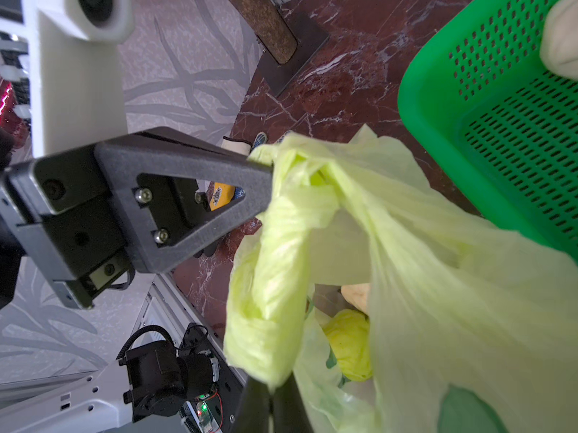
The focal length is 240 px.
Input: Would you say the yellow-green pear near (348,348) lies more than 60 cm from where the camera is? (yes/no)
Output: No.
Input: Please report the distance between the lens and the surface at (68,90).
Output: 10.4 cm.
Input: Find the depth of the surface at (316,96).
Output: 46.2 cm.
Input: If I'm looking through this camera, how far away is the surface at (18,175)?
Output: 8.2 cm.
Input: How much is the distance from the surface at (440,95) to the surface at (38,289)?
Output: 75.7 cm.
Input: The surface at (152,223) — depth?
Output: 11.4 cm.
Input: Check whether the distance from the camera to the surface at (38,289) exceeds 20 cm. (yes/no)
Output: Yes.
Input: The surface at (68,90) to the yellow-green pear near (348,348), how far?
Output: 30.1 cm.
